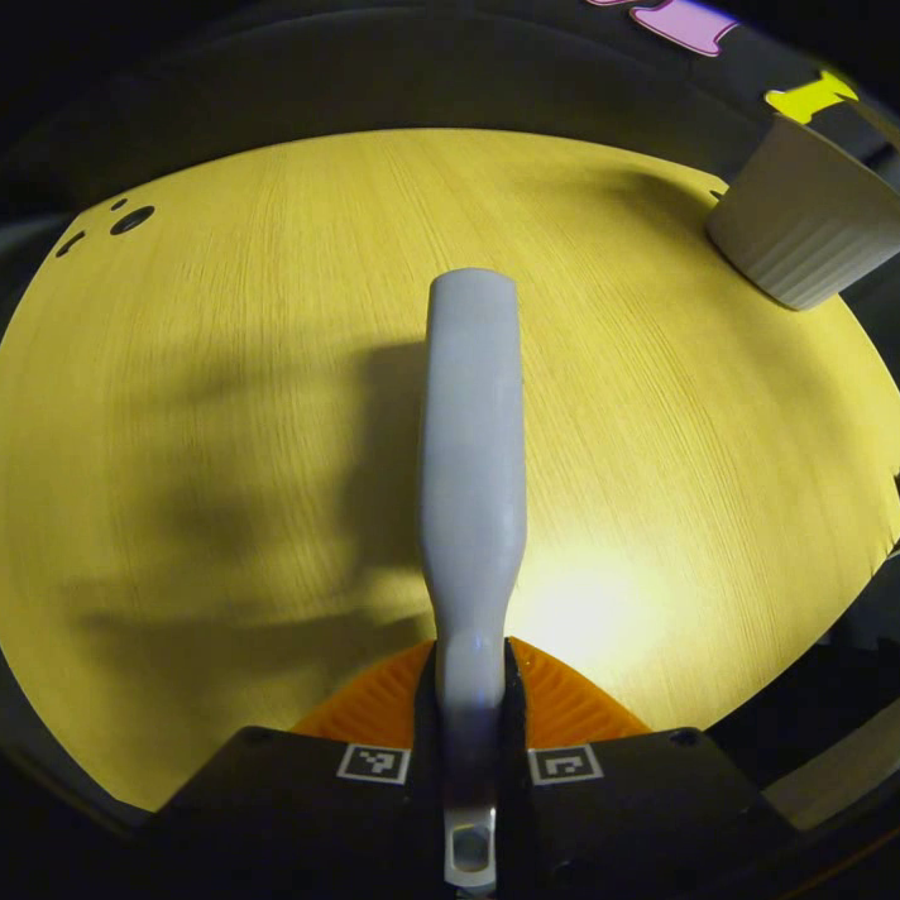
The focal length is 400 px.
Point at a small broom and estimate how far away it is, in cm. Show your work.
Pixel: (472, 443)
Edge pixels: (427, 581), (515, 581)
Span in pixels = 515 - 427 = 88 px
Real span ≈ 2.3 cm
Depth = focal length × real span / span in pixels = 400 × 2.3 / 88 = 10.5 cm
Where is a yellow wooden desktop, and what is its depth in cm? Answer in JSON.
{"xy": [197, 416], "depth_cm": 16.3}
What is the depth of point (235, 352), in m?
0.176
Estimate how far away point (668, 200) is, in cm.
31.7
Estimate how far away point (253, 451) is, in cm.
16.4
